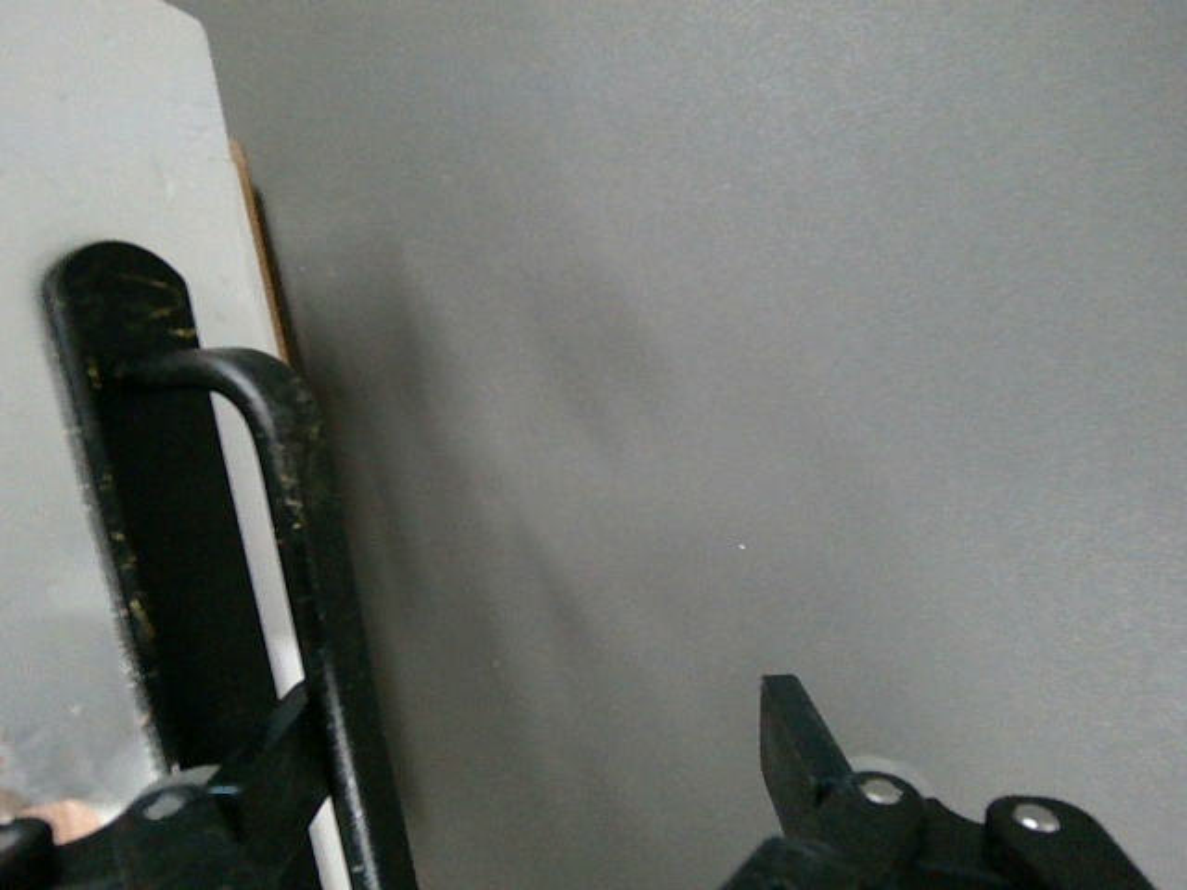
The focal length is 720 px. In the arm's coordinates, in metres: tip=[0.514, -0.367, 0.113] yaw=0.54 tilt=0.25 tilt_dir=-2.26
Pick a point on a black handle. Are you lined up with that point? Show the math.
Black handle: at (299, 592)
Spot straight below the gripper: (646, 559)
Gap right in the picture: about -0.032 m
Gap up in the picture: about 0.045 m, ignoring height (the point only appears below the landing spot because of the viewpoint)
Picture right, in the arm's axes = (cos(yaw), sin(yaw)) = (cos(0.54), sin(0.54)) = (0.858, 0.514)
Picture up, in the arm's axes = (-sin(yaw), cos(yaw)) = (-0.514, 0.858)
Move = gap right * picture right + gap up * picture up = -0.032 * (0.858, 0.514) + 0.045 * (-0.514, 0.858) = (-0.051, 0.022) m
Target = tip + move = (0.514, -0.367) + (-0.051, 0.022) = (0.463, -0.345) m
Distance to move = sqrt((-0.051)^2 + 0.022^2) = 0.056 m
Lined up (within 0.02 m)? 0.056 >= 0.02, so no
